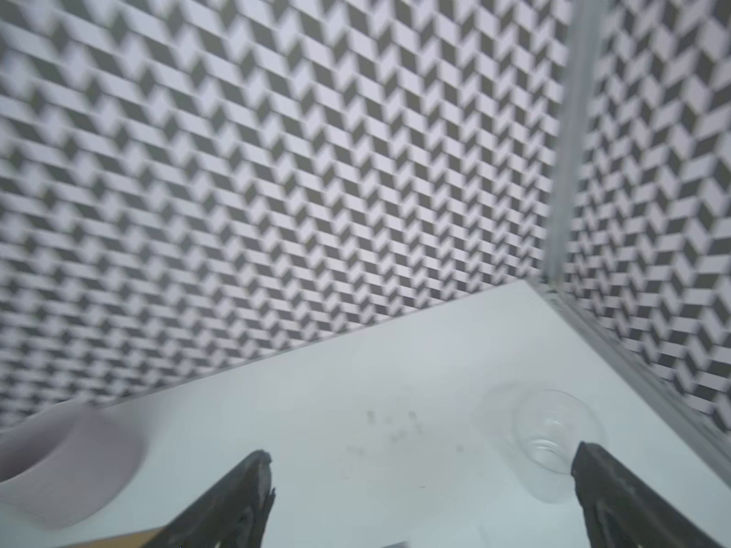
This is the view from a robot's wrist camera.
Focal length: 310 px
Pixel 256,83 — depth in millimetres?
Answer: 368
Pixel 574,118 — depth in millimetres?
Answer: 413
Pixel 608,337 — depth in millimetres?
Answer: 443
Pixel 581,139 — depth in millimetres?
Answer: 422
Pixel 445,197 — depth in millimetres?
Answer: 466
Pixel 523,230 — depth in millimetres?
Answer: 510
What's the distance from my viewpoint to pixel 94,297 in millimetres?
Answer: 476
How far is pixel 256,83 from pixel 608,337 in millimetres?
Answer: 592
